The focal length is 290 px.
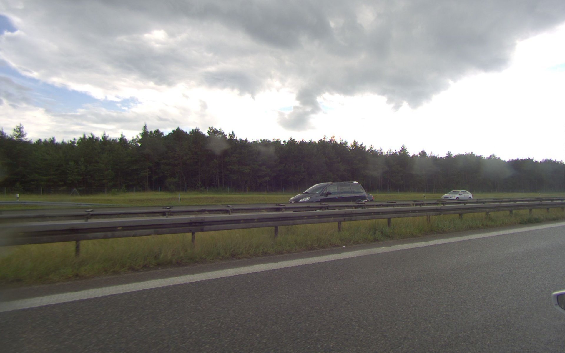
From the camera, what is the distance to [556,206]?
608 inches

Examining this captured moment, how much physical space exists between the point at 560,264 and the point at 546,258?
1.15 feet

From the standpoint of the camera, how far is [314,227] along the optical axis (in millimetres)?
8508

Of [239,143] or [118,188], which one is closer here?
[118,188]

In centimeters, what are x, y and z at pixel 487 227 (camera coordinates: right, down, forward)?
(660, 154, 942)

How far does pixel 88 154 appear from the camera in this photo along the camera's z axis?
4730cm

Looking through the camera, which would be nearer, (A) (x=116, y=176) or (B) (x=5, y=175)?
(B) (x=5, y=175)

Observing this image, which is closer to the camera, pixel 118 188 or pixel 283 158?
pixel 118 188

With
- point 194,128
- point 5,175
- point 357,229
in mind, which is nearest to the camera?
point 357,229

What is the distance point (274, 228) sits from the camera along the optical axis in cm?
817

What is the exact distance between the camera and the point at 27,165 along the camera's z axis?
42079 mm

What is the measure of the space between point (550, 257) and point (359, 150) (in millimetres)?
65592

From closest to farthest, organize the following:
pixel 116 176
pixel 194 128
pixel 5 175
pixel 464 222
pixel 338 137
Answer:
pixel 464 222 < pixel 5 175 < pixel 116 176 < pixel 194 128 < pixel 338 137

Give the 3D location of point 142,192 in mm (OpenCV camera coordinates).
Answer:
(-21217, 1986, 43324)

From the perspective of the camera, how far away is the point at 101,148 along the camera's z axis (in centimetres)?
4939

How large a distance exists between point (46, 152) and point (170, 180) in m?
17.3

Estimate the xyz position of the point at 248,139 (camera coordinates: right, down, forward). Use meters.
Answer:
(-6.71, -6.98, 53.34)

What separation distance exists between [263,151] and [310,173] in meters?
12.6

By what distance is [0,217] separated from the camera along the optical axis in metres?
7.16

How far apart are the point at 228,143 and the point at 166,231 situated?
5214cm

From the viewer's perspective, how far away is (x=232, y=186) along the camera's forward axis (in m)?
54.7

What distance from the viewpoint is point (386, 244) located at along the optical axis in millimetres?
7396

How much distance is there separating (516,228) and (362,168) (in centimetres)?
5829
